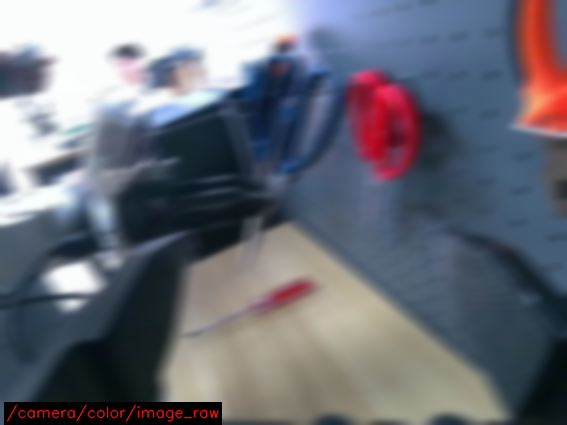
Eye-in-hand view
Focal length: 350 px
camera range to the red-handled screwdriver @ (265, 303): 48 centimeters.
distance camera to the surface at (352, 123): 37 centimeters.
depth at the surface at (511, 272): 7 centimeters.
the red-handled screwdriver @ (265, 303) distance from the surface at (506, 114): 36 centimeters.
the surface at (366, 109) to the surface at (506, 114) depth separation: 9 centimeters.
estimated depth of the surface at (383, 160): 28 centimeters.
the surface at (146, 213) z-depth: 24 centimeters.
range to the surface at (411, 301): 40 centimeters.
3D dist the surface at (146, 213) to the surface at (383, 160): 19 centimeters.
